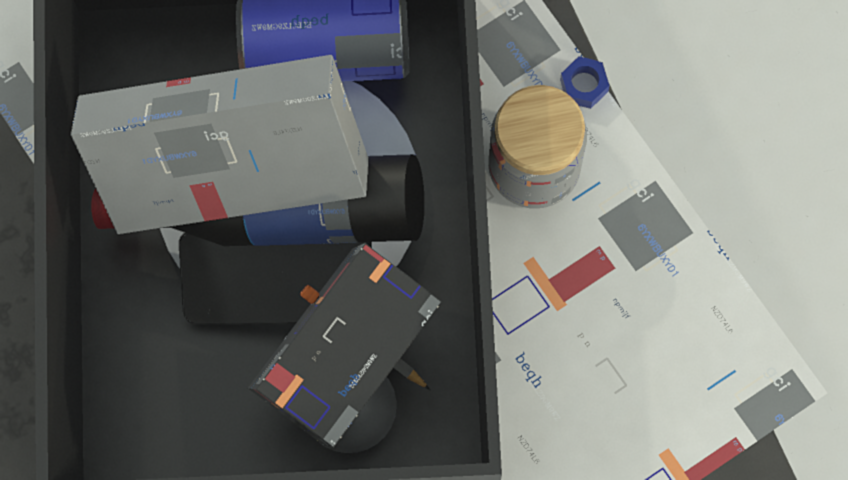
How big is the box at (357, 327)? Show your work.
Real size ~ 12.2 cm
Opposite edges: (289, 419), (400, 271)
Size in pixels = sqrt((400 - 289)**2 + (419 - 271)**2) = 185 px
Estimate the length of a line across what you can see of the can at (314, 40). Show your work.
Real size ~ 12.1 cm
Opposite edges: (237, 40), (407, 40)
Size in pixels = 407 - 237 = 170 px
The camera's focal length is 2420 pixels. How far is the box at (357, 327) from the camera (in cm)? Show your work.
Distance = focal length * real size / size in pixels = 2420 * 12.2 / 185 = 159.6 cm
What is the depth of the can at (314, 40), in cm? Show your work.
Distance = focal length * real size / size in pixels = 2420 * 12.1 / 170 = 172.2 cm
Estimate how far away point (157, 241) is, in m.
1.771
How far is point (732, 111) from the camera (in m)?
2.513
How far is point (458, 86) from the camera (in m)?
1.801
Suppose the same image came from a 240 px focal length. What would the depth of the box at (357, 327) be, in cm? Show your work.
Distance = focal length * real size / size in pixels = 240 * 12.2 / 185 = 15.8 cm
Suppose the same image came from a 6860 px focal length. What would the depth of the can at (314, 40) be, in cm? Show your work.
Distance = focal length * real size / size in pixels = 6860 * 12.1 / 170 = 488.3 cm
